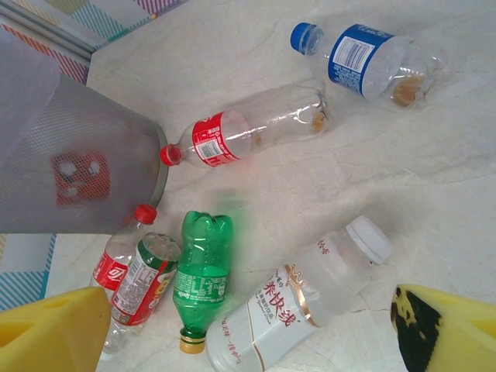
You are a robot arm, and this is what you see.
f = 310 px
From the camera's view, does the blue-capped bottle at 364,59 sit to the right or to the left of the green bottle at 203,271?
right
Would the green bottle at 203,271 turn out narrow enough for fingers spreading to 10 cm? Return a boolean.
true
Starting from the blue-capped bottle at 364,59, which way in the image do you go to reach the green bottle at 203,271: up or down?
down
